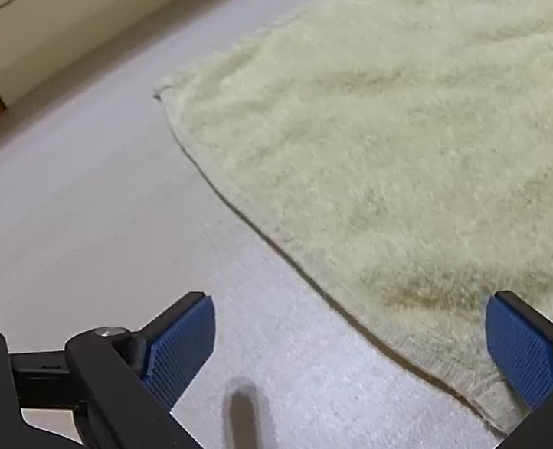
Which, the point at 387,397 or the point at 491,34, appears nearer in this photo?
the point at 387,397

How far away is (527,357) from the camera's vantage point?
0.392 ft

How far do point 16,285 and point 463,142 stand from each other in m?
0.21

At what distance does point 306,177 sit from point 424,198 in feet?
0.17

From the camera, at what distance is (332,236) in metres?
0.21

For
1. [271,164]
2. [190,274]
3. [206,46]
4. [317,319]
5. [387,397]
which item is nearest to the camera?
[387,397]

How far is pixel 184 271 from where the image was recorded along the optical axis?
221mm

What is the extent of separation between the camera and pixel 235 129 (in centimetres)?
27.7

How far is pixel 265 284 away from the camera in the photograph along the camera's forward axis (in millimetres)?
205

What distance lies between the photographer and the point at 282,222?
223 millimetres

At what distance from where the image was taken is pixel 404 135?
0.777 ft

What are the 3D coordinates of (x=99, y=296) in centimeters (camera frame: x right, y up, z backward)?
(-7.2, -3.0, -22.5)

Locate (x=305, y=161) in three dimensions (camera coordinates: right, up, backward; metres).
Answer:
(0.012, 0.027, -0.245)

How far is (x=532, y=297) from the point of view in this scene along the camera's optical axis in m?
0.17

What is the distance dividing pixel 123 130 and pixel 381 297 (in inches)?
7.45

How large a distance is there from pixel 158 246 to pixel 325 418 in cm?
10.7

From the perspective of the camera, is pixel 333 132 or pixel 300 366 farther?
pixel 333 132

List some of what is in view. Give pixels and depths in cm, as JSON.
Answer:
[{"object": "pale grey table", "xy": [40, 211], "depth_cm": 28.1}, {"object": "cream fluffy terry towel", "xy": [423, 135], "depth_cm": 23.3}]
